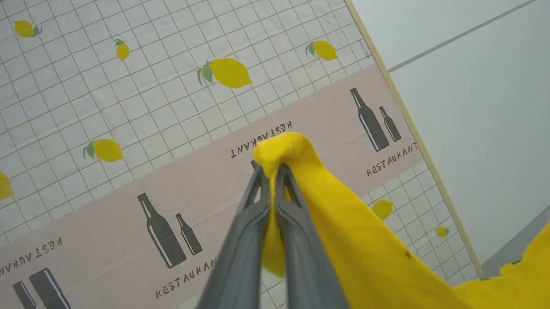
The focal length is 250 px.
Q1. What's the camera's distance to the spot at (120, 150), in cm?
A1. 55.5 cm

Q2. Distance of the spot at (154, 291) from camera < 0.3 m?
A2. no

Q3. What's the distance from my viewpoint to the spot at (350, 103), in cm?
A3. 62.2 cm

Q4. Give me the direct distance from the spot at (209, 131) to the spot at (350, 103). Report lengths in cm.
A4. 35.7 cm

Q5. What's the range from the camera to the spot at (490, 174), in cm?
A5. 82.3 cm

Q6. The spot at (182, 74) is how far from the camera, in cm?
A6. 57.8 cm

